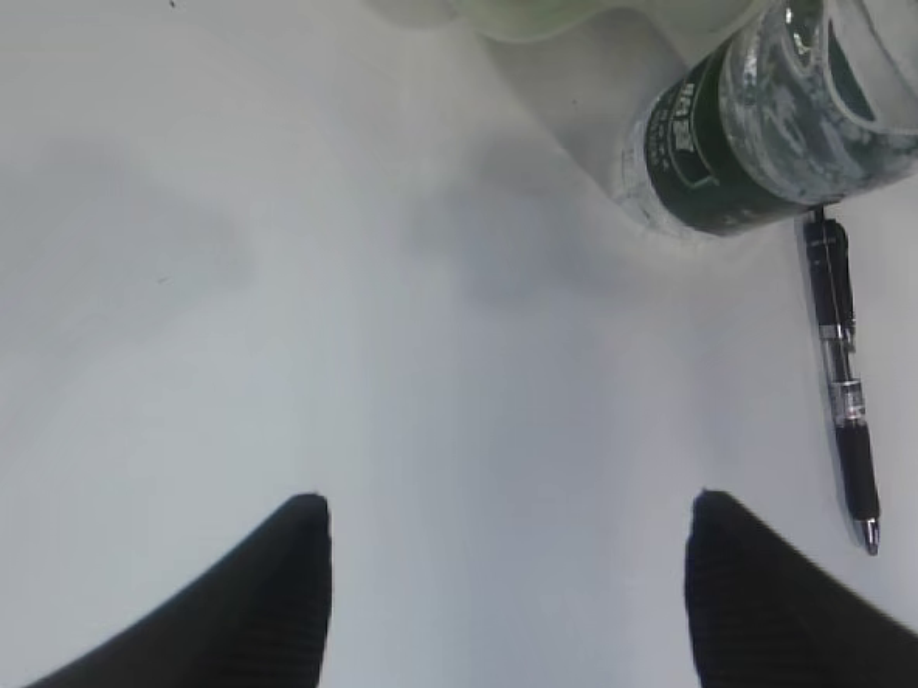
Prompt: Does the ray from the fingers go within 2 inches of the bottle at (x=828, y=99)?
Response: no

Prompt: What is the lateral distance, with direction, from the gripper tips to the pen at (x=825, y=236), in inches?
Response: right: 5.1 inches

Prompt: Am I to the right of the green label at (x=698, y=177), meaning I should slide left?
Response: no

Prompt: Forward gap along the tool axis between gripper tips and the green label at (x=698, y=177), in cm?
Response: 14.5 centimetres

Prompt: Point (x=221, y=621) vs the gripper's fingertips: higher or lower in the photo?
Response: lower

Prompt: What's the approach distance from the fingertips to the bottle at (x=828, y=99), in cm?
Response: 9.2 centimetres

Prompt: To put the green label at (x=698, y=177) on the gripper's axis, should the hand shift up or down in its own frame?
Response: up

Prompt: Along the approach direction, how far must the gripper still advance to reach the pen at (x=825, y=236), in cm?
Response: 20.3 centimetres

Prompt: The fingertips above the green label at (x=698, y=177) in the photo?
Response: no

